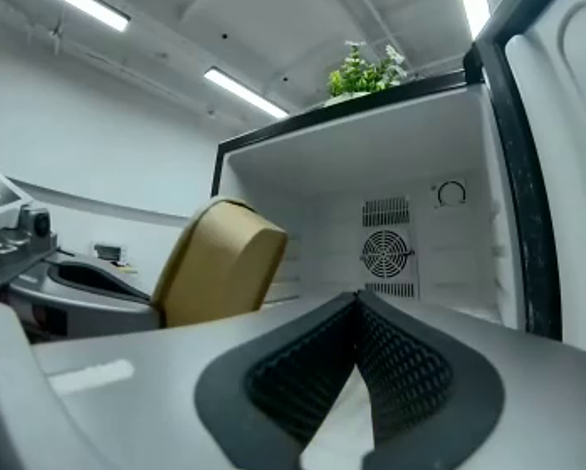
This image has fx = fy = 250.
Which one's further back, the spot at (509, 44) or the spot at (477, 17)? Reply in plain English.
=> Seen from the camera, of the spot at (509, 44) and the spot at (477, 17) the further one is the spot at (477, 17).
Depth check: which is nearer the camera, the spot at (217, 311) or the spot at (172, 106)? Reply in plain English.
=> In the comparison between the spot at (217, 311) and the spot at (172, 106), the closer to the camera is the spot at (217, 311).
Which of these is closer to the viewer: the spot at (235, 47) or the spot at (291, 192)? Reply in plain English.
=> Depth-wise, of the spot at (235, 47) and the spot at (291, 192), the nearer is the spot at (291, 192).
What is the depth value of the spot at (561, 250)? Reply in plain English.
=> From the lens, the spot at (561, 250) is about 8.5 cm away.
